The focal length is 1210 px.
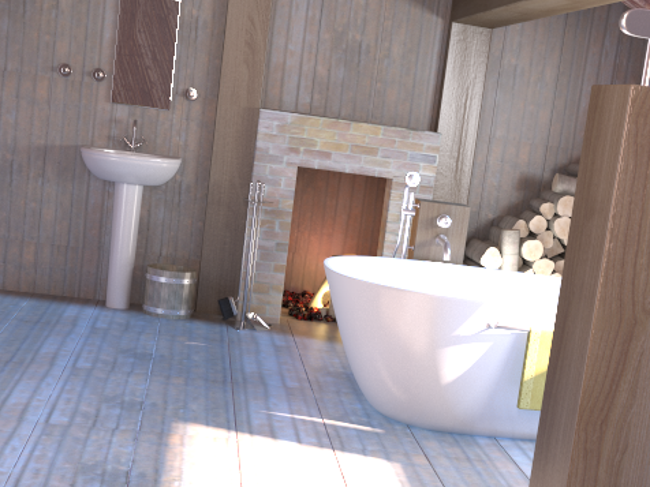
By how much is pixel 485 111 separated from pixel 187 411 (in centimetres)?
337

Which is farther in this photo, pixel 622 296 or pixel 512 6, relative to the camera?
pixel 512 6

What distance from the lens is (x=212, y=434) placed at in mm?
4922

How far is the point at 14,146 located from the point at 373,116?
7.16 feet

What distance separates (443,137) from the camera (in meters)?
7.65

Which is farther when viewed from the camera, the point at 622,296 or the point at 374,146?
the point at 374,146

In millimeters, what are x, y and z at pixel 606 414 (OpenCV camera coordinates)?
(551, 333, 2320)

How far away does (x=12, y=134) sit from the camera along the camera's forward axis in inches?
295

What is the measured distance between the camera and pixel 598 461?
233 centimetres

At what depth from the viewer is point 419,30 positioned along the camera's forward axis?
765cm

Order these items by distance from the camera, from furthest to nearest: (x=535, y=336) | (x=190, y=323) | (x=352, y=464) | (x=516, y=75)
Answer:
(x=516, y=75)
(x=190, y=323)
(x=535, y=336)
(x=352, y=464)

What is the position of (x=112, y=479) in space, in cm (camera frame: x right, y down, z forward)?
(-73, 82, 421)

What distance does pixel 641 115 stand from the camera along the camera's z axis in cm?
226

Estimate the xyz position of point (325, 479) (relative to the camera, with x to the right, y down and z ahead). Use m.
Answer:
(0.00, 0.88, 4.48)

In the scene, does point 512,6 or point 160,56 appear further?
point 160,56

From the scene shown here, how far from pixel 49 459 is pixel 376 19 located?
4109 mm

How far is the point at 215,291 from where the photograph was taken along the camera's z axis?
7.63m

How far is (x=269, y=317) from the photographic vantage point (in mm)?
7568

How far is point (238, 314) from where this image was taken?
7546mm

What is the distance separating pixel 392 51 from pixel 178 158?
4.93 ft

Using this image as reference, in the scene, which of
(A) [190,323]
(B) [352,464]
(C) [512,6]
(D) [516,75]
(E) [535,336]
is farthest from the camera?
(D) [516,75]

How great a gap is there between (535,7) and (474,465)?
2.38 metres

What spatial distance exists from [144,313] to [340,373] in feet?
5.14
